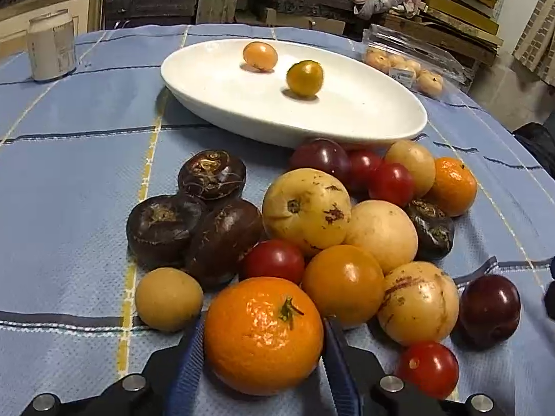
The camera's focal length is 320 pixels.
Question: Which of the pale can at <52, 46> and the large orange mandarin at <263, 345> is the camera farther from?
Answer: The pale can, by depth.

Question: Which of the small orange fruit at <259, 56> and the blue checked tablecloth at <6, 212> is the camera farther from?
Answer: The small orange fruit, by depth.

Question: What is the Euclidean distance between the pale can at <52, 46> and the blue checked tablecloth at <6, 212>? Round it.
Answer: Best guess: 26 cm.

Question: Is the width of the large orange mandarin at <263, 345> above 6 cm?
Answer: No.

